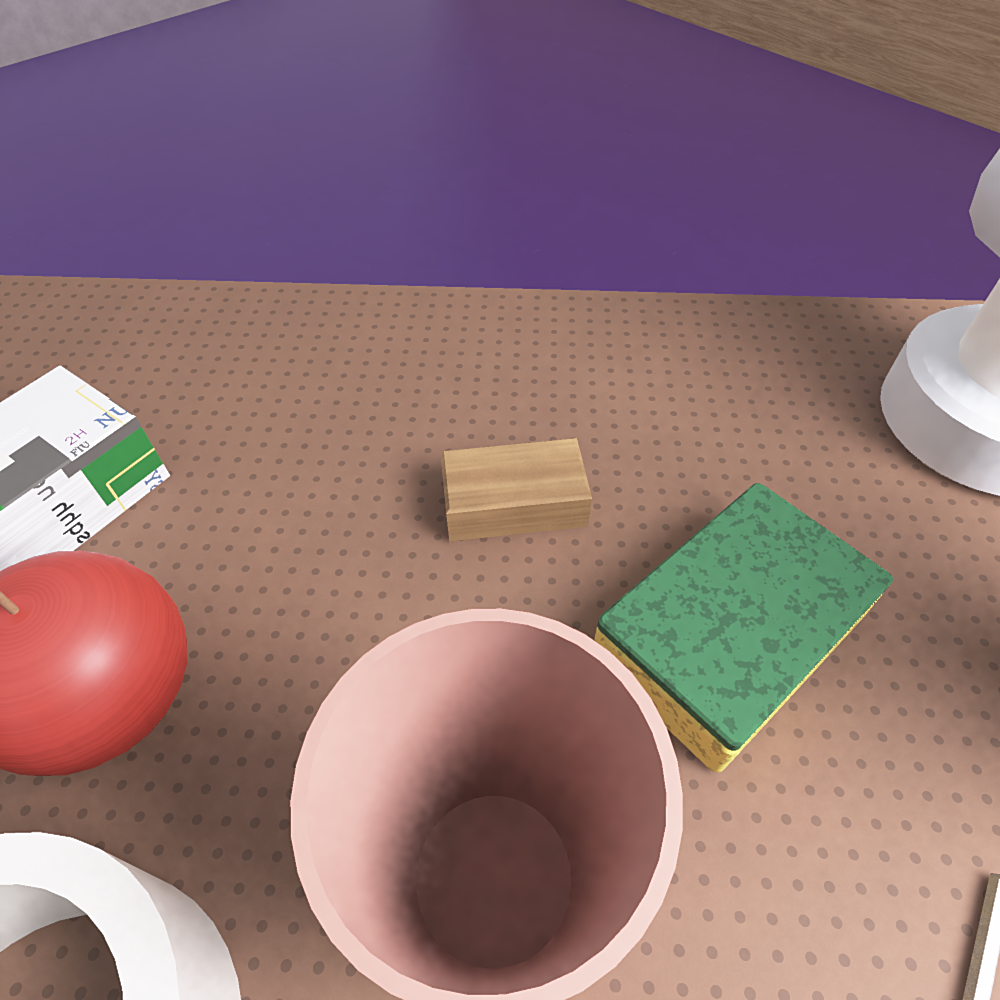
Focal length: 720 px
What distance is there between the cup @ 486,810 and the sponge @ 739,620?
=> 10.1 cm
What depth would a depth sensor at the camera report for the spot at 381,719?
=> 16.6 cm
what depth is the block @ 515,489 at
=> 27.9 cm
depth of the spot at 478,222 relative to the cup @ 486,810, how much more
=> 182.9 cm
